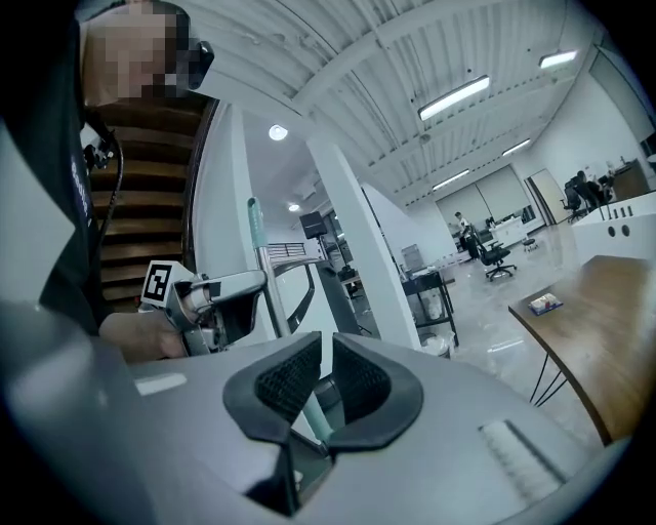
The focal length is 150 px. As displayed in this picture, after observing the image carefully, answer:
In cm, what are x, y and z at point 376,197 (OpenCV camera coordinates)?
(203.9, -254.2, 630.8)

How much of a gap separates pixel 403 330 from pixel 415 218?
5543 millimetres

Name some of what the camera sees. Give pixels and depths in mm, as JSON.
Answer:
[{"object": "pole", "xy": [268, 296], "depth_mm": 197}]

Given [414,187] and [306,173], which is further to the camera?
[306,173]

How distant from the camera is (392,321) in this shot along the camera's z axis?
1072 mm

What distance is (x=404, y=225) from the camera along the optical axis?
5702 millimetres

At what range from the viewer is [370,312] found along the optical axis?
3.00m

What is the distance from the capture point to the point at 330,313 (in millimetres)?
1094

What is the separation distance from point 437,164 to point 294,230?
7.04 meters

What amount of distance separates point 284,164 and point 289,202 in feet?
8.01

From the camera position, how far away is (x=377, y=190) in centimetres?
324.3

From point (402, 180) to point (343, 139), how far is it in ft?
7.88

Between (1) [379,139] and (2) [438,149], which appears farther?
(2) [438,149]

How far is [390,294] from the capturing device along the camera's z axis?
3.519 ft

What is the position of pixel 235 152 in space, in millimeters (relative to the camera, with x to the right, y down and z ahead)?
(-537, -591, 701)

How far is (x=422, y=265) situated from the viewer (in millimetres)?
5293

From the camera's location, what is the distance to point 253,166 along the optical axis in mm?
4234

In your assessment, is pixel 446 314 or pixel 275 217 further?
pixel 275 217
